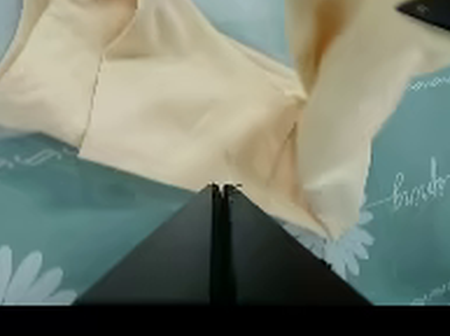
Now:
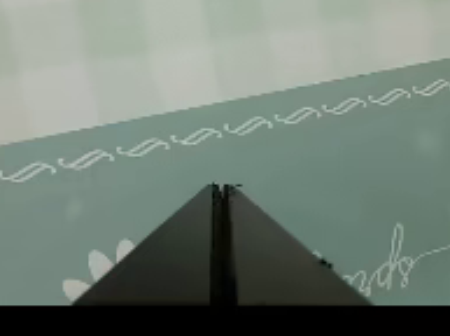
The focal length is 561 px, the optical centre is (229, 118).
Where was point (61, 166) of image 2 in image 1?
out of view
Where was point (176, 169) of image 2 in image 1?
[16, 190]
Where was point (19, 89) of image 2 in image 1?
out of view
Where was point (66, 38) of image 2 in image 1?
out of view
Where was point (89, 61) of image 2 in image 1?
out of view
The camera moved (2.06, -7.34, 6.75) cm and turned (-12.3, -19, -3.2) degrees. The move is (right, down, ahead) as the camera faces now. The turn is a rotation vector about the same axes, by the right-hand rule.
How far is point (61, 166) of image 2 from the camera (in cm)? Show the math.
Same point in image 1: out of view, so can't triangulate
Depth by eye ~ 33.1 cm
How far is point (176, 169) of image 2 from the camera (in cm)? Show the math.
Same point in image 1: (16, 190)
Lens distortion: small
Without the rotation = (16, 190) rotated by (12.3, 19, 3.2) degrees = (212, 61)
Shift in y = 61 - 169 = -108 px
Pixels from centre = 61 - 118 = -57 px
Depth = (focal length * move down - pixels from centre * move ahead) / shift = (561 * (-7.34) - (-57) * 6.75) / (-108) = (-4117.74 - (-384.75)) / (-108) = -3732.99 / (-108) = 34.6 cm
